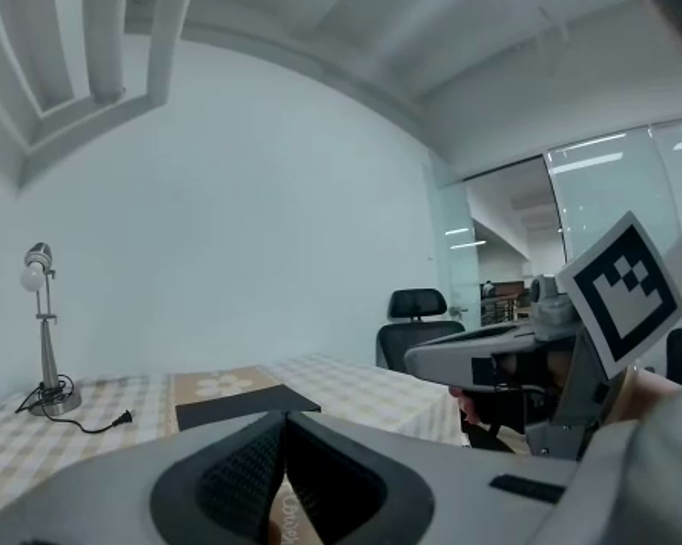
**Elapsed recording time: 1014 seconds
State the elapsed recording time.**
The elapsed recording time is 1014 seconds.

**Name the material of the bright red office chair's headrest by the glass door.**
The office chair by the glass door is black, not bright red, and its headrest looks like mesh or fabric.

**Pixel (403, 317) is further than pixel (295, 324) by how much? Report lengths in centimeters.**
47 centimetres

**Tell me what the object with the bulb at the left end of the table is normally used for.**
Giving light

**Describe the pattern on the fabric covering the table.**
It has a checked pattern in white and pale beige.

